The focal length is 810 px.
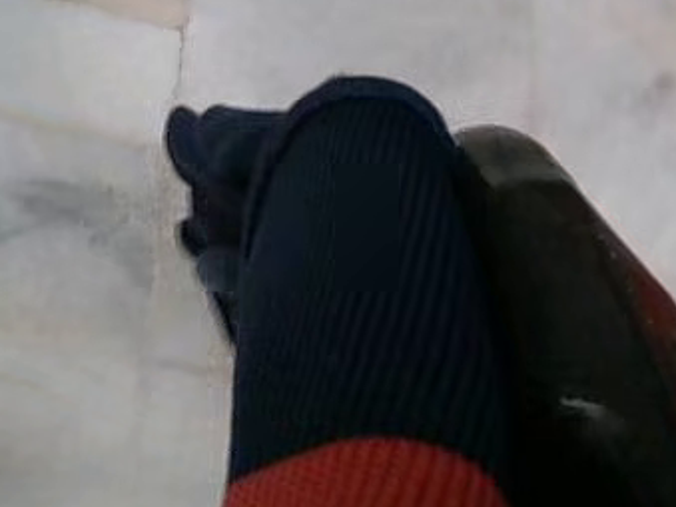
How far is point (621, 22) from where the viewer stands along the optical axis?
764mm

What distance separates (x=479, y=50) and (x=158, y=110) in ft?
1.00

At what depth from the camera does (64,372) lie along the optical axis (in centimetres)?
67.3

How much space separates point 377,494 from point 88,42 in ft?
2.33

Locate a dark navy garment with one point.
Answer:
(363, 298)

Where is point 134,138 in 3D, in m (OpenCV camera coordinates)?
(-0.181, -0.103, 0.710)

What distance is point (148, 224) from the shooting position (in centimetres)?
69.6

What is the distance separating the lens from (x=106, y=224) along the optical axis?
69.5cm

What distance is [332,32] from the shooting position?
741 mm

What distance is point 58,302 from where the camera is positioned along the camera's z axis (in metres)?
0.68

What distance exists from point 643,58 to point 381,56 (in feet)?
0.83

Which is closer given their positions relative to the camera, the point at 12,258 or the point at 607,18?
the point at 12,258

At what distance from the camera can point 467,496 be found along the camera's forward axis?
94mm

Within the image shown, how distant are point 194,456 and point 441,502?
1.974 ft

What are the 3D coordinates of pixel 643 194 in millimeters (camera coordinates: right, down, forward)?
(281, -55, 733)

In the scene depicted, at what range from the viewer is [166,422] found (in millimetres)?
669
